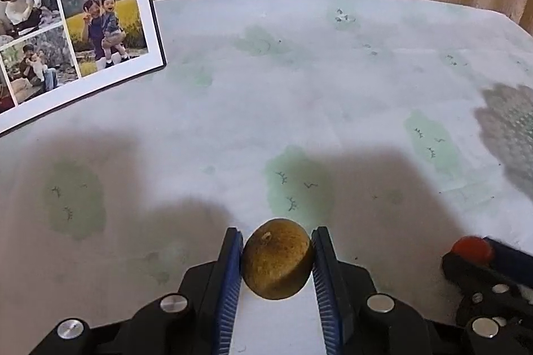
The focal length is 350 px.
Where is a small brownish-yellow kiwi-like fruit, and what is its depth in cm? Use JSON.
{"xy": [278, 254], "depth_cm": 10.6}
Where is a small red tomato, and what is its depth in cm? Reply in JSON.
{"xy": [472, 249], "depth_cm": 17.2}
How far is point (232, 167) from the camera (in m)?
0.234
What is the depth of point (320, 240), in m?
0.111
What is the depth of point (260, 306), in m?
0.168
